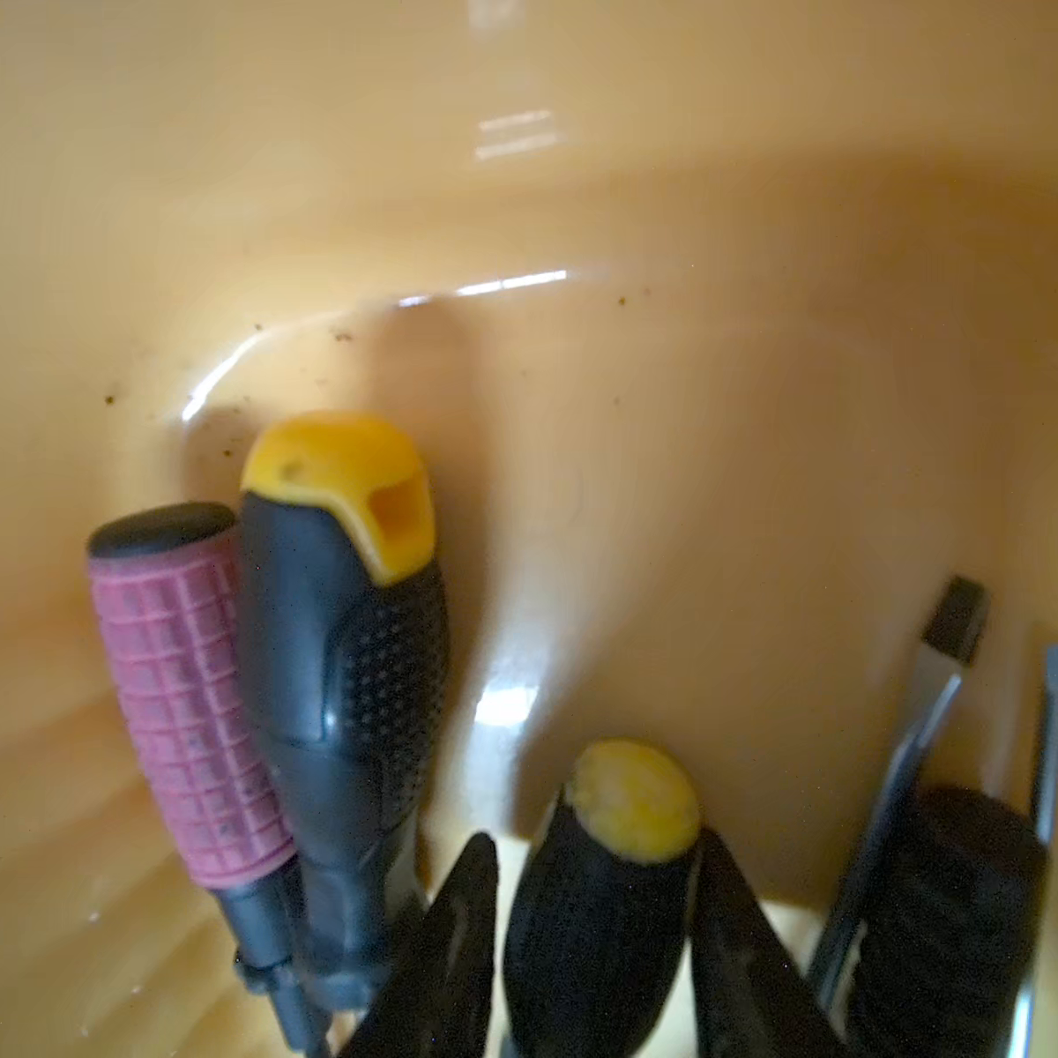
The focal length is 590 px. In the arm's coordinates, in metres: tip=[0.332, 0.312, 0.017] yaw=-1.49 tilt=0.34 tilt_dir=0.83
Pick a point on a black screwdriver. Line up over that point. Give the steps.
Black screwdriver: at (628, 795)
Where the gripper would land: (586, 862)
Error right in the picture ≈ 0.007 m
Error up in the picture ≈ 0.017 m
Picture right, in the arm's axes = (cos(yaw), sin(yaw)) = (cos(-1.49), sin(-1.49)) = (0.081, -0.997)
Picture up, in the arm's axes = (-sin(yaw), cos(yaw)) = (0.997, 0.081)
Move = error right × picture right + error up × picture up = 0.007 × (0.081, -0.997) + 0.017 × (0.997, 0.081) = (0.018, -0.006) m
Goal = tip + move = (0.332, 0.312) + (0.018, -0.006) = (0.350, 0.306) m
Length of the move = √(0.018² + (-0.006)²) = 0.019 m
Lined up before moving (within 0.02 m)? 0.019 < 0.02, so yes
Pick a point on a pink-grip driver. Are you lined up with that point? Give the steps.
Pink-grip driver: at (182, 698)
Where the gripper would land: (586, 862)
Error right in the picture ≈ -0.052 m
Error up in the picture ≈ 0.031 m
Picture right, in the arm's axes = (cos(yaw), sin(yaw)) = (cos(-1.49), sin(-1.49)) = (0.081, -0.997)
Picture up, in the arm's axes = (-sin(yaw), cos(yaw)) = (0.997, 0.081)
Move = error right × picture right + error up × picture up = -0.052 × (0.081, -0.997) + 0.031 × (0.997, 0.081) = (0.027, 0.054) m
Goal = tip + move = (0.332, 0.312) + (0.027, 0.054) = (0.359, 0.366) m
Length of the move = √(0.027² + 0.054²) = 0.060 m
Lined up (within 0.02 m)? 0.060 ≥ 0.02, so no
